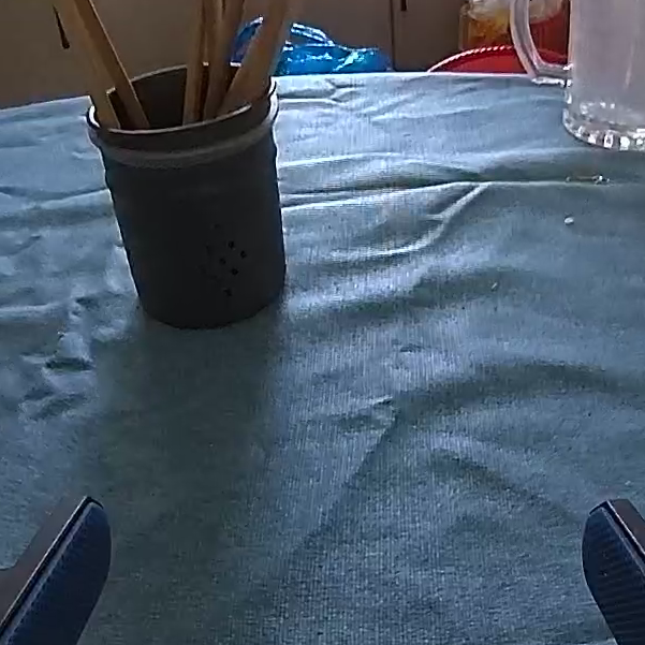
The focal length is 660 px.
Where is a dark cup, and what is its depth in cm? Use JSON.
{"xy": [193, 188], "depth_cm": 25.3}
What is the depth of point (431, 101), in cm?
50.0
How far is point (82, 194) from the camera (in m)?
0.42
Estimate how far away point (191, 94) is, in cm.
28.9
